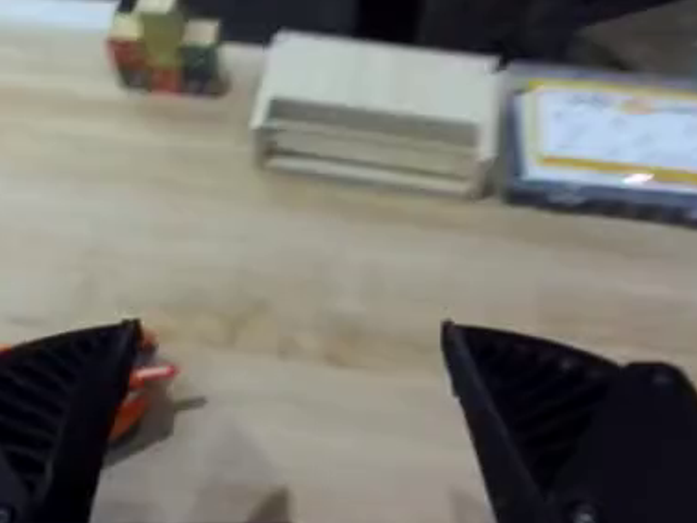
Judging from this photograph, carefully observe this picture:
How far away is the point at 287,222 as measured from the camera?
0.535m

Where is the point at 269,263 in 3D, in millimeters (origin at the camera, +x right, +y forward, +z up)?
(-61, 514, -1)

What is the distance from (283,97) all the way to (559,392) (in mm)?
431

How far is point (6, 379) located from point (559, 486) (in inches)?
4.52

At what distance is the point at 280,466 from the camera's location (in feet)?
1.419

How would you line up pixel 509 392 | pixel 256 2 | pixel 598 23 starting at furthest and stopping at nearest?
pixel 256 2 → pixel 598 23 → pixel 509 392

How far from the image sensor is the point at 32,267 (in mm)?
494

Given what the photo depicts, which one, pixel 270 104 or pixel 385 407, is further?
pixel 270 104

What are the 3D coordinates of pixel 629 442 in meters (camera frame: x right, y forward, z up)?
(0.050, 0.126, -0.033)

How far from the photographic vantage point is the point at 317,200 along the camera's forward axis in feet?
1.800

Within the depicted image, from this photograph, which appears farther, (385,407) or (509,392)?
(385,407)

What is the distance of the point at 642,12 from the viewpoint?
196.8cm

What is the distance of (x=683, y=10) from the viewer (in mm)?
1968

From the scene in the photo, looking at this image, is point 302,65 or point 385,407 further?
point 302,65

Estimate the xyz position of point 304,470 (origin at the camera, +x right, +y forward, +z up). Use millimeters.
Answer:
(-29, 433, -135)

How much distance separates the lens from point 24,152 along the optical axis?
0.552 meters

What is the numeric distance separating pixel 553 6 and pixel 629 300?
1866 mm

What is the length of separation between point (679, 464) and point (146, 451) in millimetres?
372

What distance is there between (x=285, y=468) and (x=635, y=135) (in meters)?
0.379

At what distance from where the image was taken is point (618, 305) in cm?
52.0

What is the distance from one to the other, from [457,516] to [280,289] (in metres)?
0.198

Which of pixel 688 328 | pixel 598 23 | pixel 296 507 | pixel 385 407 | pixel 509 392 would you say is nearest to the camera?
pixel 509 392

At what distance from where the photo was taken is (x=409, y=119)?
538mm
